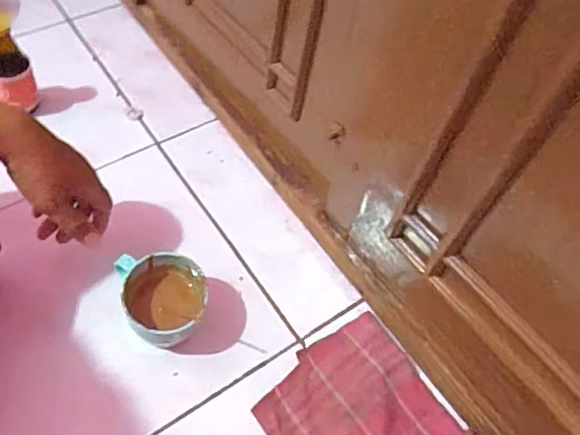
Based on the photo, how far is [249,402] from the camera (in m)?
0.517

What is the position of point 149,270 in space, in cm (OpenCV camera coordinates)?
(-13.9, 5.2, 52.4)

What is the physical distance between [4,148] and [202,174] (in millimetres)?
299

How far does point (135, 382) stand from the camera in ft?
1.705

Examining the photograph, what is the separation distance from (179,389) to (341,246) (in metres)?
0.223

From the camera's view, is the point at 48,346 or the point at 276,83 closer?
the point at 48,346

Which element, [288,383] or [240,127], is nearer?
[288,383]

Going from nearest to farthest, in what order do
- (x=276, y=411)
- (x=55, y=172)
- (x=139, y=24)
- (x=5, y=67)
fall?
(x=55, y=172)
(x=276, y=411)
(x=5, y=67)
(x=139, y=24)

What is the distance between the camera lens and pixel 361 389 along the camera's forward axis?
537 mm

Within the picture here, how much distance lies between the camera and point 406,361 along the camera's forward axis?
562mm

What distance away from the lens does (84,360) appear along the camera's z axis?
524mm

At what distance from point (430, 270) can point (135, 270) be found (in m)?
0.269

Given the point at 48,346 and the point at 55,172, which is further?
the point at 48,346

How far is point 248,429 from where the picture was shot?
503mm

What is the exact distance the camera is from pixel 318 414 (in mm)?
522

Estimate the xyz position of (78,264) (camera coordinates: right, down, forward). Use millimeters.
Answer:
(-226, 50, 556)

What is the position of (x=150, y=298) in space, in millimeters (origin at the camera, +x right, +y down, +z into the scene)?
(-138, 79, 528)

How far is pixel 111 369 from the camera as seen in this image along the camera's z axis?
52.4 centimetres

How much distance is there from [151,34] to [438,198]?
547 millimetres

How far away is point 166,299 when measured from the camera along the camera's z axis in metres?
0.529

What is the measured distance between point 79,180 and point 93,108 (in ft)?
0.872

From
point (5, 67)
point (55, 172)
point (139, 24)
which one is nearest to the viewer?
point (55, 172)

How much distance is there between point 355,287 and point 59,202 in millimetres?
320
